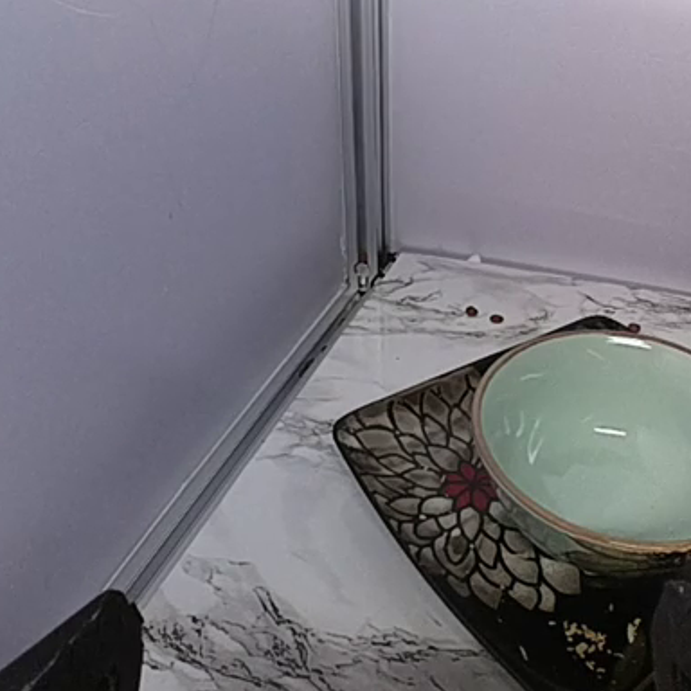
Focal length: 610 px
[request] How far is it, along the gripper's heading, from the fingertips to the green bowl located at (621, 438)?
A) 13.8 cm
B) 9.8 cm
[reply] A
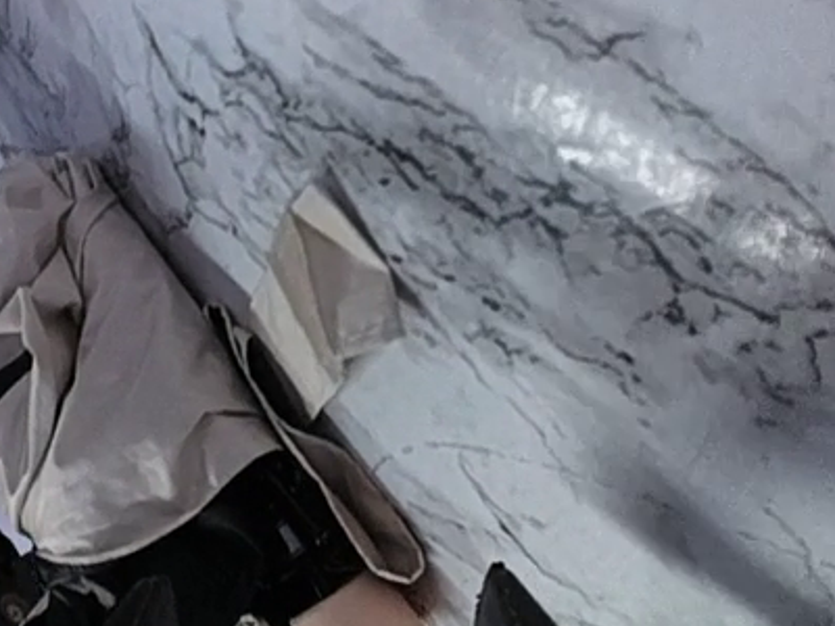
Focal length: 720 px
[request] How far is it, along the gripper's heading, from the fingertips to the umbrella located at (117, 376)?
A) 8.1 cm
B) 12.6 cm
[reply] A
